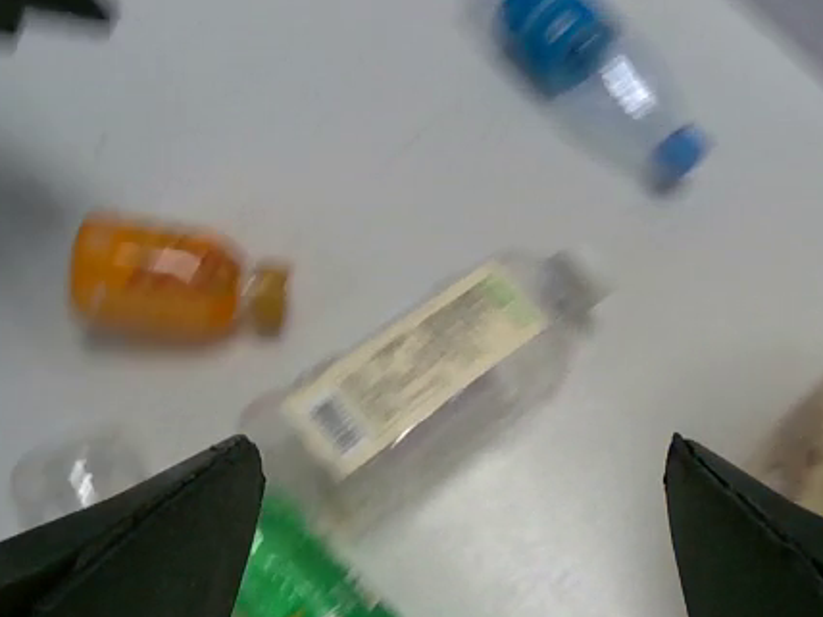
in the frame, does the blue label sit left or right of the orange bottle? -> Right.
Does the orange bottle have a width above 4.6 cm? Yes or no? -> Yes.
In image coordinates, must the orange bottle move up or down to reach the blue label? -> Up.
